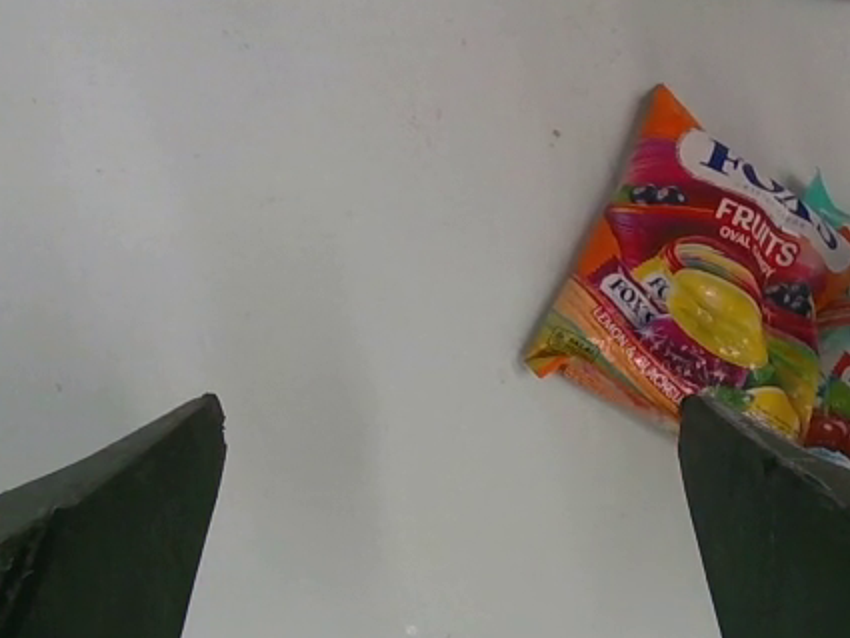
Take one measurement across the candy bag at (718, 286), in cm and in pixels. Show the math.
True span ≈ 10.7 cm
Endpoints: (595, 228), (815, 333)
Span in the image = √((815 - 595)² + (333 - 228)²) = 244 px
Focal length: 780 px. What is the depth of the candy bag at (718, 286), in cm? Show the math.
Depth = focal length · true span / span in the image = 780 · 10.7 / 244 = 34.2 cm
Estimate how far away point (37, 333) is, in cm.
24.4
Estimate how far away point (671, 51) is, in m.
0.393
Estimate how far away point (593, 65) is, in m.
0.368
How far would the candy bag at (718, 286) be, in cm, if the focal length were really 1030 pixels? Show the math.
Depth = focal length · true span / span in the image = 1030 · 10.7 / 244 = 45.2 cm
